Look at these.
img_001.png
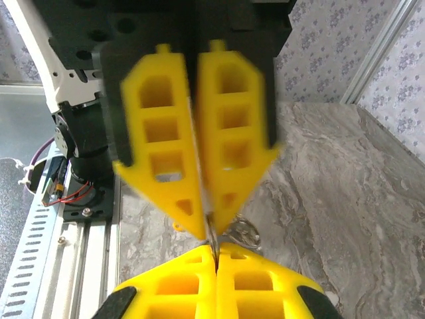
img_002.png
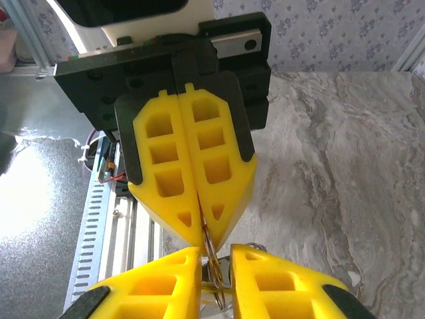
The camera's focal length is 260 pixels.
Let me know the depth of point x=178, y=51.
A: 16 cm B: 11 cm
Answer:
B
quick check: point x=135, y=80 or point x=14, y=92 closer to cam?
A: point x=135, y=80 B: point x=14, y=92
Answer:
A
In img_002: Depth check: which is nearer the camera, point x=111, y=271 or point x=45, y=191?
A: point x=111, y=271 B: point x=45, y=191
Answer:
A
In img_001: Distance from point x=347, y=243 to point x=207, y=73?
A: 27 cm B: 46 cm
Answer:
B
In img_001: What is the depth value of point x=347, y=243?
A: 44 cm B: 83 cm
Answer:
A
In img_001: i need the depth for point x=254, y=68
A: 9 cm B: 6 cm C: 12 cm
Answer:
A
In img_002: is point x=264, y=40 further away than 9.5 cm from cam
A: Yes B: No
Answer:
A
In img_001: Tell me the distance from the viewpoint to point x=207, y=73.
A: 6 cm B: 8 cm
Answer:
B
